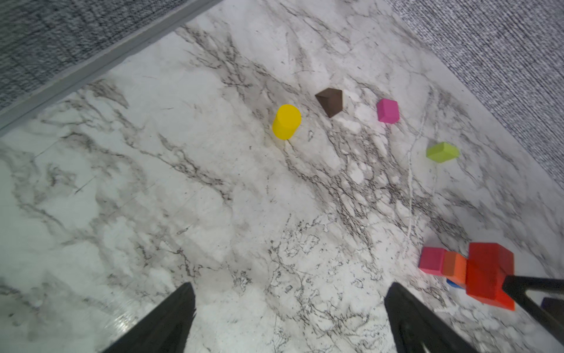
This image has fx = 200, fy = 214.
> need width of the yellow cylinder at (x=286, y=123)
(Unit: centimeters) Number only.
2.7
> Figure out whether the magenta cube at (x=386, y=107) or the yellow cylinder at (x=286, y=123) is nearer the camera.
yellow cylinder
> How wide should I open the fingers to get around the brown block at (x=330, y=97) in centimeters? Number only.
3.4
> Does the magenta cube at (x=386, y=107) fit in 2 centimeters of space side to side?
No
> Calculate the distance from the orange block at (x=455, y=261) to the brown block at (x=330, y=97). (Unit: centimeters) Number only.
24.8
